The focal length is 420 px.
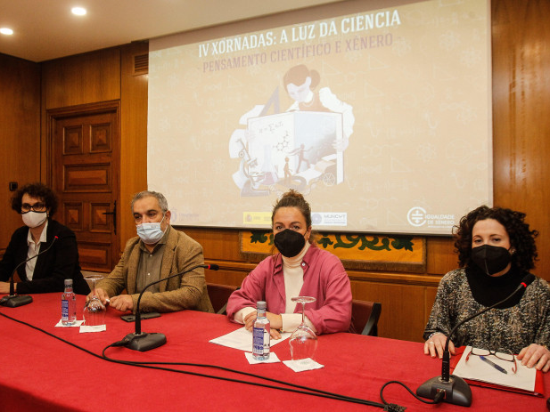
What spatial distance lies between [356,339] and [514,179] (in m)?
2.15

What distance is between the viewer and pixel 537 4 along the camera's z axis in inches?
121

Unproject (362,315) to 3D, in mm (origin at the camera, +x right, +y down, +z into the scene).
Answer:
(444, 558, 2154)

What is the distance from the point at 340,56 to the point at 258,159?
1150mm

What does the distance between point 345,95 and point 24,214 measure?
2.64 metres

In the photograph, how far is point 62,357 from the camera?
149cm

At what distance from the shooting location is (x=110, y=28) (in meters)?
4.15

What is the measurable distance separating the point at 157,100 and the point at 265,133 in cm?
135

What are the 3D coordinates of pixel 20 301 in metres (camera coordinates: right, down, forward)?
(-1.36, 0.51, 2.21)

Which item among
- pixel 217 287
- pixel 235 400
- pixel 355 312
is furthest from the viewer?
pixel 217 287

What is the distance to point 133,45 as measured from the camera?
15.1 feet

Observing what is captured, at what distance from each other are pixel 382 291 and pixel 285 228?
1725 millimetres

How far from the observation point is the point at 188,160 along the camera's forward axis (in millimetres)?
4273

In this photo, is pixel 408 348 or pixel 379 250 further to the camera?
pixel 379 250

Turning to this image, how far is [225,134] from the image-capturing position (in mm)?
4091

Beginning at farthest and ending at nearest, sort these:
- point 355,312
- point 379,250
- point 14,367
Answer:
point 379,250
point 355,312
point 14,367

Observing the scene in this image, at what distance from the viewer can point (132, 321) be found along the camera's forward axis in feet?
6.39

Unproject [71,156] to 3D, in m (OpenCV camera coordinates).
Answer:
(-2.53, -0.62, 5.17)

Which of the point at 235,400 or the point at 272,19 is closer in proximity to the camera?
the point at 235,400

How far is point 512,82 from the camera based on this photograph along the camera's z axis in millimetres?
3142

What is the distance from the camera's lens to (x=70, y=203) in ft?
16.9

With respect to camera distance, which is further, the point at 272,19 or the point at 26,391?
the point at 272,19

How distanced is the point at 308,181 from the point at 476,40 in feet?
5.45
